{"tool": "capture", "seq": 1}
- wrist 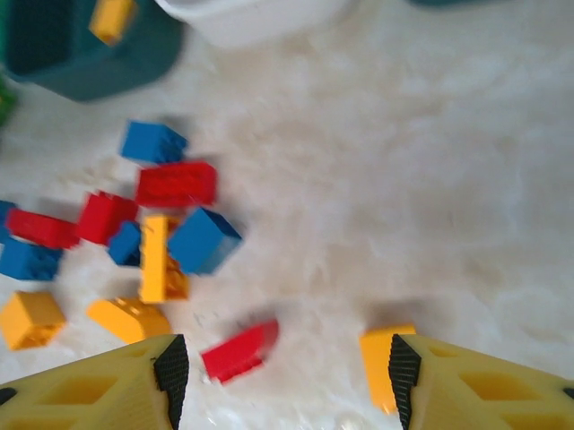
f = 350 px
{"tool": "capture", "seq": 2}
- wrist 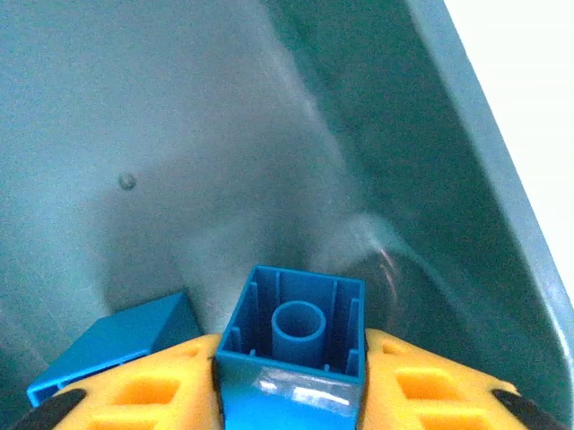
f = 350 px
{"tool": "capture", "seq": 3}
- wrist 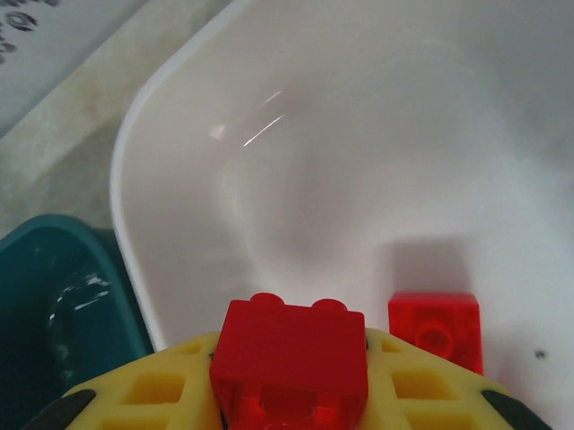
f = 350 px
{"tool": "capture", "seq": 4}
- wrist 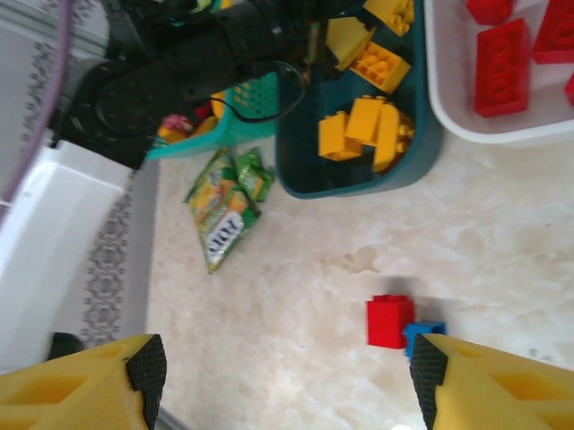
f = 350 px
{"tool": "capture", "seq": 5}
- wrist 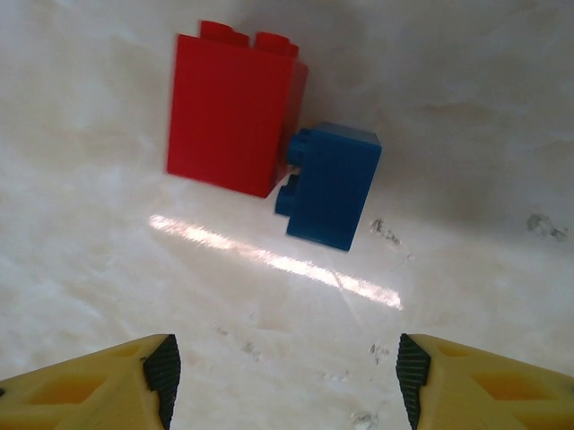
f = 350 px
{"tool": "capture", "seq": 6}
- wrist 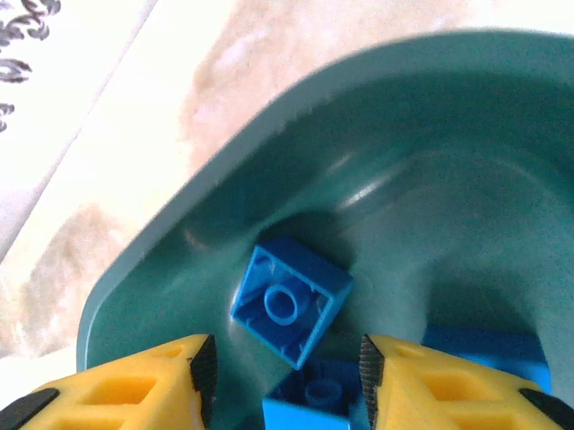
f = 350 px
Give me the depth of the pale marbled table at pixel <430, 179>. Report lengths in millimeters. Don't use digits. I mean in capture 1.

Two hundred thirty-three millimetres

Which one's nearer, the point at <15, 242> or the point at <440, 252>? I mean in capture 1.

The point at <440, 252>

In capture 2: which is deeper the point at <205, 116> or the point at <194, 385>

The point at <205, 116>

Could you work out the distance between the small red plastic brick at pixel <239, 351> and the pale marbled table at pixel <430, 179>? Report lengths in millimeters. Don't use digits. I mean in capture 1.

One hundred sixty-seven millimetres

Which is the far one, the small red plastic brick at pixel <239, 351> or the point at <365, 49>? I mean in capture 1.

The point at <365, 49>

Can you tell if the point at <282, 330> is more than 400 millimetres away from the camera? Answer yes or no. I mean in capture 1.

No

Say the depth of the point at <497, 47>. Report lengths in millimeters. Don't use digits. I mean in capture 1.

Two hundred thirty-five millimetres

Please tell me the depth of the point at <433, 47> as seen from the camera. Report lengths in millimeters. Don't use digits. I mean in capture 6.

Fifty-two millimetres

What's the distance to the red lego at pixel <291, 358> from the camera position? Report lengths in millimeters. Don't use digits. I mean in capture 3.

Sixty-five millimetres

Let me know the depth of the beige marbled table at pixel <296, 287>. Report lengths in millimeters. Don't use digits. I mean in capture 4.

Four hundred twenty-five millimetres

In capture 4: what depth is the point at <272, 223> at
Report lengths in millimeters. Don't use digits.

Four hundred sixty-nine millimetres

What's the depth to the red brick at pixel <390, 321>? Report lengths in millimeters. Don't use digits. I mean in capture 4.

Two hundred ninety-seven millimetres

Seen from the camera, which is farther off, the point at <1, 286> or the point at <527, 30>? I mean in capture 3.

The point at <1, 286>

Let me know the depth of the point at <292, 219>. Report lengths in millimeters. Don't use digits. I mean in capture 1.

Two hundred sixty-one millimetres

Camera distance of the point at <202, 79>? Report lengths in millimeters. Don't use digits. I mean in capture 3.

One hundred thirty-five millimetres

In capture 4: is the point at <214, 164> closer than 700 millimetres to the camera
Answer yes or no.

Yes

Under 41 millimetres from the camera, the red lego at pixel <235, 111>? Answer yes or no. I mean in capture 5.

No

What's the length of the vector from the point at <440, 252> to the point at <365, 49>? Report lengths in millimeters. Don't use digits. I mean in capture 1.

One hundred sixty-one millimetres

